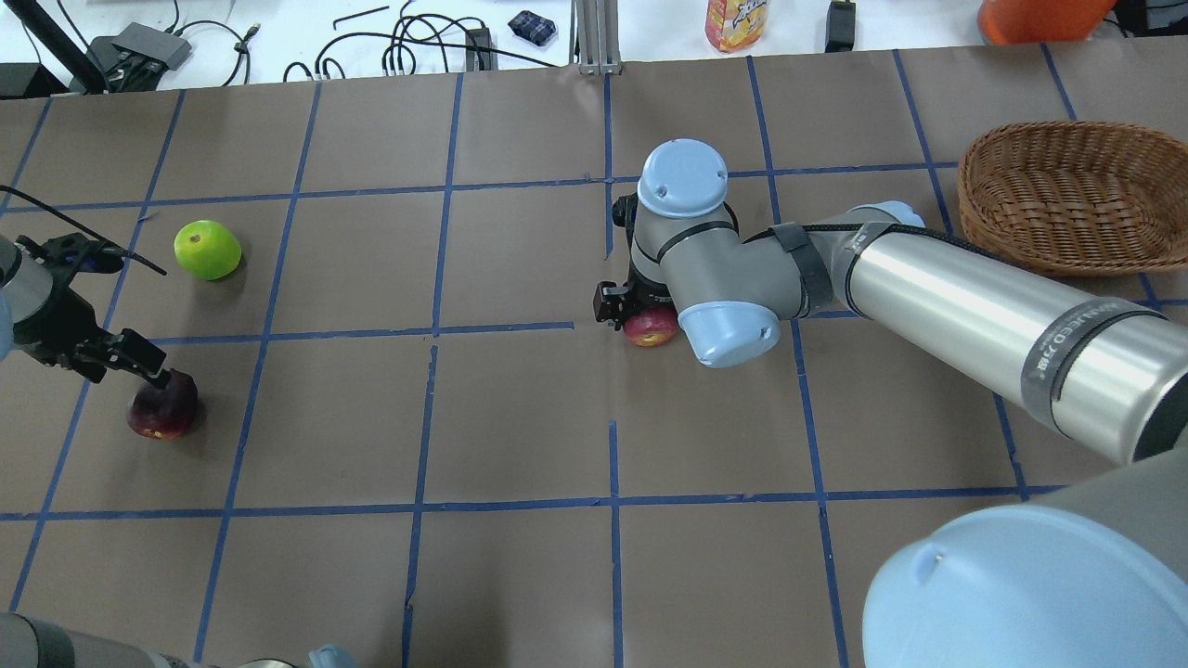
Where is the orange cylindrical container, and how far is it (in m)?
(1001, 21), 1.105 m
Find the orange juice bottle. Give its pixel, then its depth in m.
(729, 25), 1.162 m
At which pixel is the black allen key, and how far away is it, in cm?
(376, 10), 128.5 cm
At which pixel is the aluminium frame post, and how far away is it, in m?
(598, 20), 0.976 m
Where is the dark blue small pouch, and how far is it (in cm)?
(535, 30), 120.8 cm
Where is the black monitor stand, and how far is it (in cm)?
(17, 80), 116.2 cm
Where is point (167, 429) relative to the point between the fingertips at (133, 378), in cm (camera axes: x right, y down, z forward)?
3.3, 6.5, 1.4
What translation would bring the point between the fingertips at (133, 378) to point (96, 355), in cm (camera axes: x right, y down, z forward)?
1.6, -3.0, -7.9
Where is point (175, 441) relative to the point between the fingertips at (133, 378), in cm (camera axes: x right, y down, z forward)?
2.4, 8.5, 4.4
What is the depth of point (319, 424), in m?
0.848
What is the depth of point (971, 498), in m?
0.769
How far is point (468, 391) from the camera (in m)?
0.858
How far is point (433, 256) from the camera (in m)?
0.942
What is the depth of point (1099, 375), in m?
0.319
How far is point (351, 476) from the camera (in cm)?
81.7
